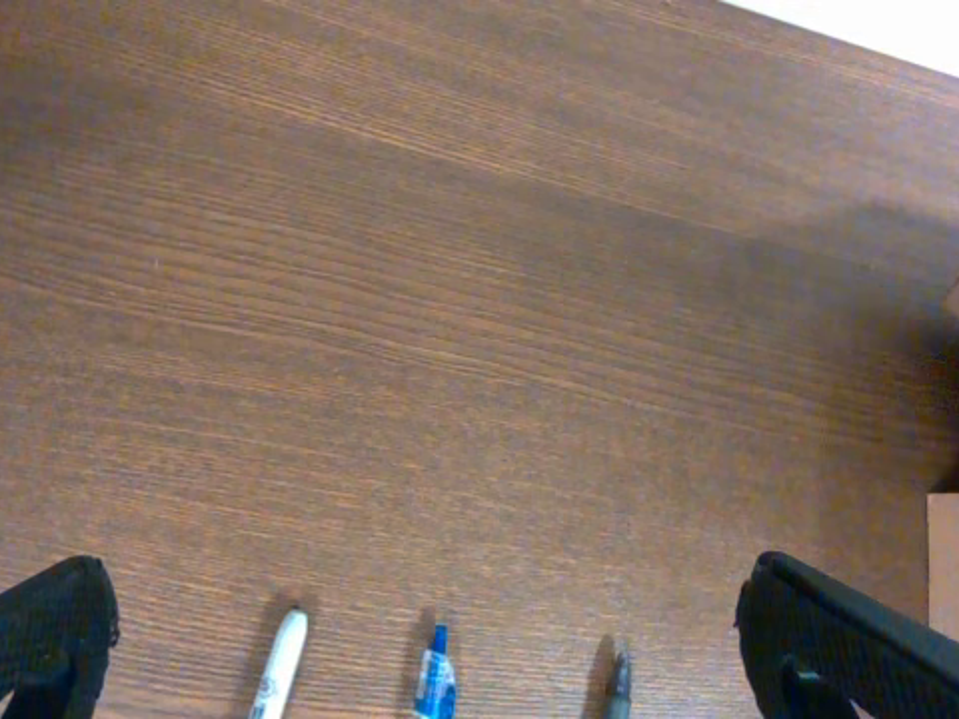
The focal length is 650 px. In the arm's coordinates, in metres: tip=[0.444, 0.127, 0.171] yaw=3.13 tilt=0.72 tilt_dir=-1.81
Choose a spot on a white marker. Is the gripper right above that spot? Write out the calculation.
White marker: pixel (290, 638)
Spot straight below the gripper: (348, 545)
Error right in the picture ≈ -0.021 m
Error up in the picture ≈ -0.034 m
Picture right, in the arm's axes = (cos(yaw), sin(yaw)) = (cos(3.13), sin(3.13)) = (-1.000, 0.012)
Picture up, in the arm's axes = (-sin(yaw), cos(yaw)) = (-0.012, -1.000)
Move = error right · picture right + error up · picture up = -0.021 · (-1.000, 0.012) + (-0.034) · (-0.012, -1.000) = (0.021, 0.034) m
Target = tip + move = (0.444, 0.127) + (0.021, 0.034) = (0.465, 0.161) m
Length of the move = √(0.021² + 0.034²) = 0.040 m
Lined up (within 0.02 m)? 0.040 ≥ 0.02, so no
